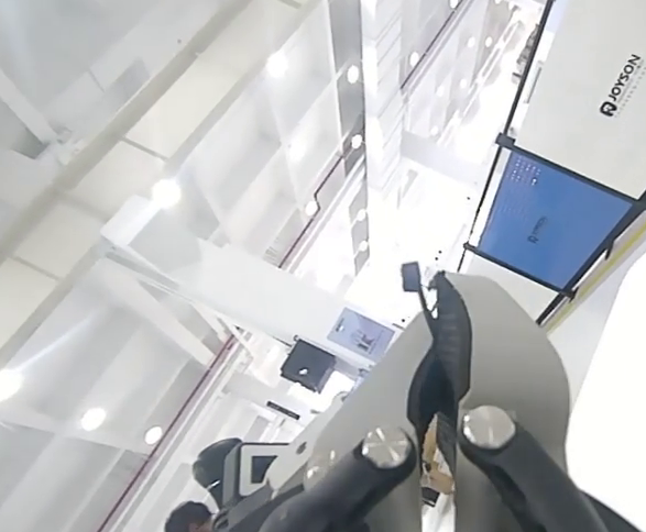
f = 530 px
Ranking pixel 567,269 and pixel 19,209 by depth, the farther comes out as pixel 19,209.
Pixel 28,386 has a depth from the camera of 469 cm.
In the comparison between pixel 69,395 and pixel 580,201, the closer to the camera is pixel 580,201.
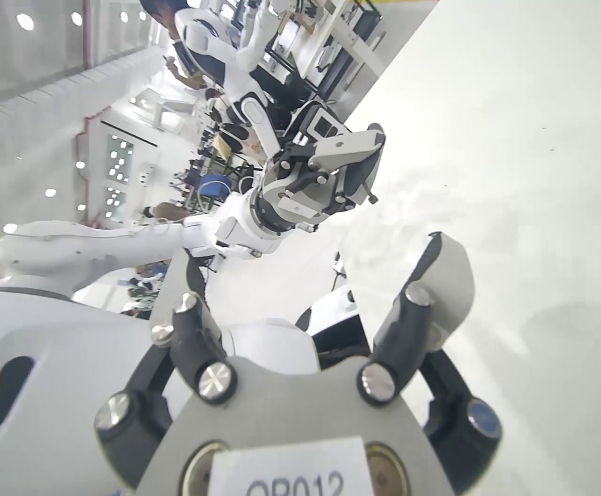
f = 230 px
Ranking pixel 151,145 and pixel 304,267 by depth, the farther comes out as pixel 151,145.
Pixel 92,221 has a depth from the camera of 482 cm.
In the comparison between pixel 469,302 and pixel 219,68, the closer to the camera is pixel 469,302.
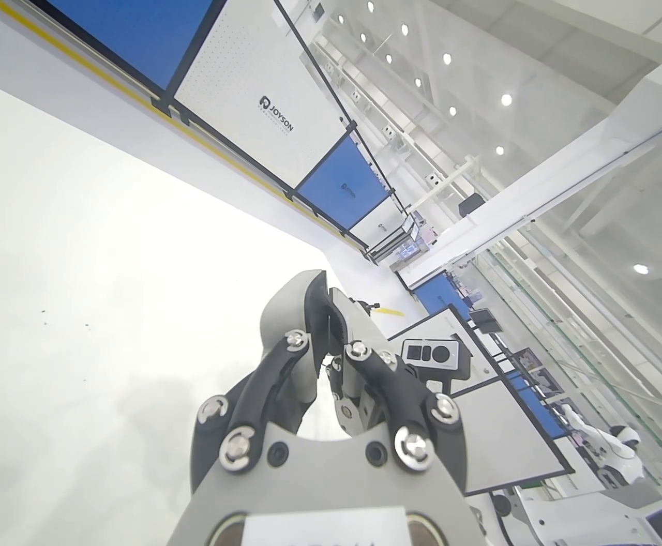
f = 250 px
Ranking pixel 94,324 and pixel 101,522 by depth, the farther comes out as pixel 94,324.
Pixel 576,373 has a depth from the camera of 387 cm.
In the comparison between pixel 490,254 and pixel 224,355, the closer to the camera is pixel 224,355.
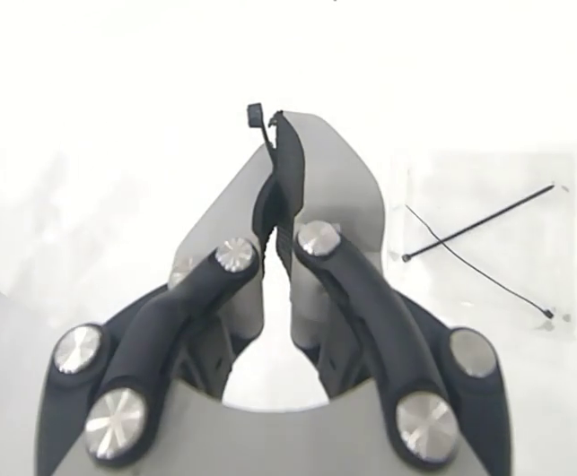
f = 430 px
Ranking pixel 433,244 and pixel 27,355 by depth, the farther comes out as pixel 27,355.
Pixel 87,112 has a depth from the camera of 42 cm.
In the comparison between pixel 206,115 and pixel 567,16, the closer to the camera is pixel 567,16.
